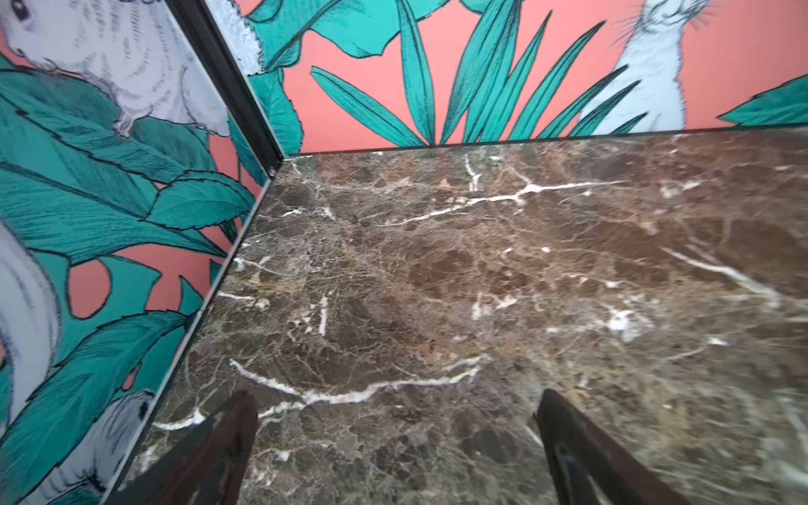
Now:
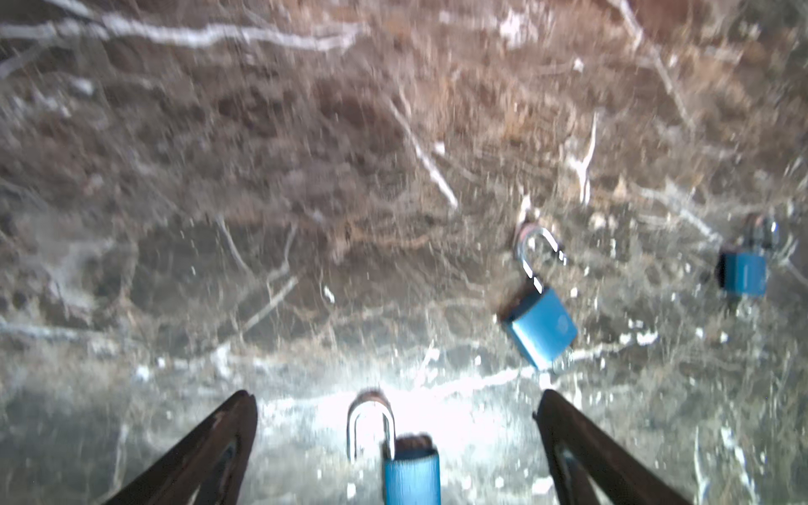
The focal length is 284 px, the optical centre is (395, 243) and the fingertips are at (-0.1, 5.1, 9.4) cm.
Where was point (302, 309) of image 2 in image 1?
out of view
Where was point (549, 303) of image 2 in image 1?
out of view
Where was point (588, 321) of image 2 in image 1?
out of view
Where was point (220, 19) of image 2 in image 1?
[377, 379]
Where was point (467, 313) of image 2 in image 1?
out of view
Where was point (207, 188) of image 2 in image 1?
out of view
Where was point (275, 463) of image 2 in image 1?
out of view
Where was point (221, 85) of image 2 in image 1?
[378, 436]
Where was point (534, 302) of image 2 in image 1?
out of view
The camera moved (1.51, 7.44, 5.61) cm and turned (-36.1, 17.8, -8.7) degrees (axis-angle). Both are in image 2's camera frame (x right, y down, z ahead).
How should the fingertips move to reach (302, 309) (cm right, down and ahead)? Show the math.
Match in image 1: out of view, so can't triangulate
Depth ≈ 18.7 cm
Right of the camera ≈ -6.2 cm
Down from the camera ≈ 4.1 cm
Offset = (right, down, depth) - fingertips = (-6.2, 4.1, 18.7) - (-0.1, 5.1, 9.4) = (-6.1, -1.0, 9.3) cm
Between the fingers? no
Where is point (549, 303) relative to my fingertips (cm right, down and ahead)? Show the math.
Match in image 1: out of view, so can't triangulate
Depth ≈ 20.6 cm
Right of the camera ≈ 11.2 cm
Down from the camera ≈ 4.0 cm
Offset = (right, down, depth) - fingertips = (11.2, 4.0, 20.6) - (-0.1, 5.1, 9.4) = (11.3, -1.1, 11.2) cm
Between the fingers? no
